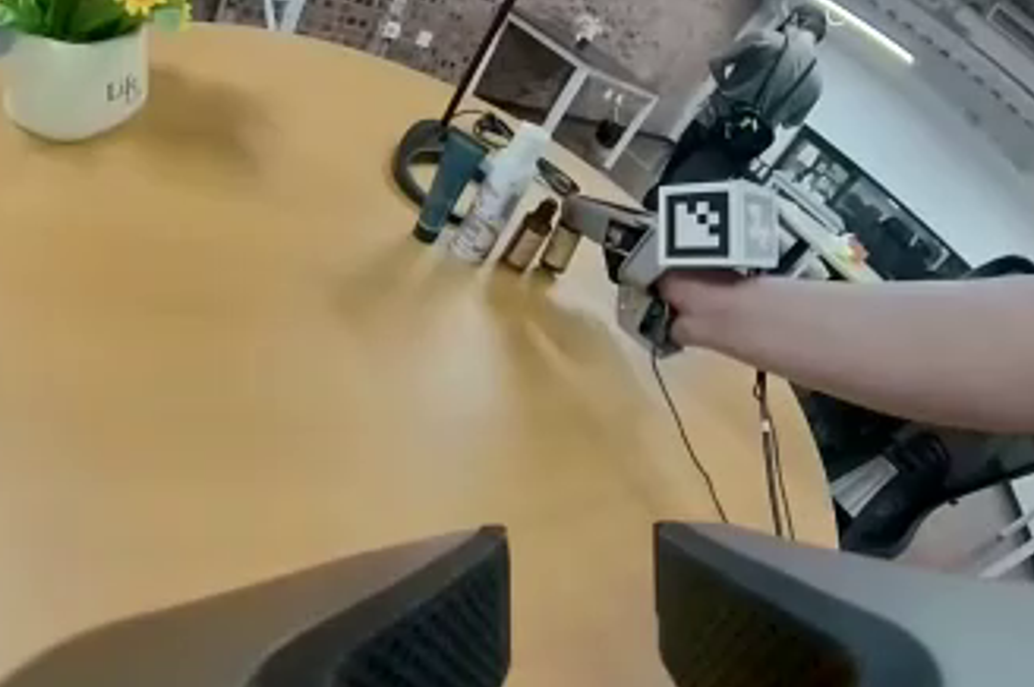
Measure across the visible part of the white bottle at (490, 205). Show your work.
True size ~ 13.9 cm
Opposite edges: (464, 259), (532, 124)
Apparent size = sqrt((532 - 464)**2 + (259 - 124)**2) = 151 px
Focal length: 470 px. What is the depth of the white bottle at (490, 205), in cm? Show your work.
Depth = focal length * true size / apparent size = 470 * 13.9 / 151 = 43.3 cm
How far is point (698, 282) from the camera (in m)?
0.388
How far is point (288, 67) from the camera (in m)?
0.546
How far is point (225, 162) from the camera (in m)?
0.358
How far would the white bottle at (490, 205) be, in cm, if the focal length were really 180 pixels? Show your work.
Depth = focal length * true size / apparent size = 180 * 13.9 / 151 = 16.6 cm
